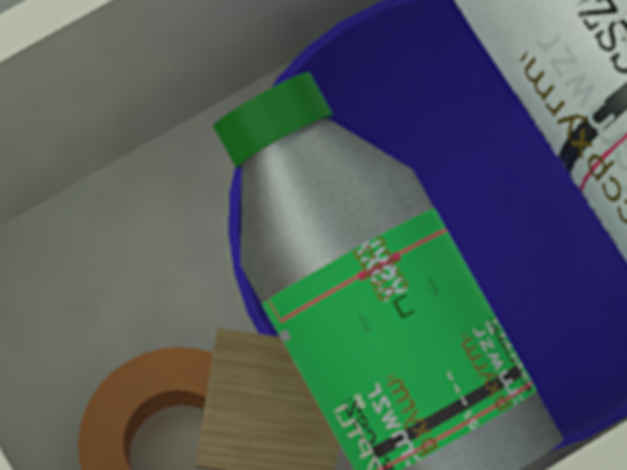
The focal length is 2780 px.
The cube at x=263, y=414 has a depth from the camera of 771 millimeters.
The bottle at x=377, y=309 and the cube at x=263, y=414 are 64 millimeters apart.
Measured from the camera, the bottle at x=377, y=309 is 723 millimeters away.
The 3D distance between the surface at x=204, y=389 and the surface at x=158, y=410 comes to 24 millimeters.
Going straight from the surface at x=187, y=406 to the surface at x=596, y=146 covers 166 millimeters.
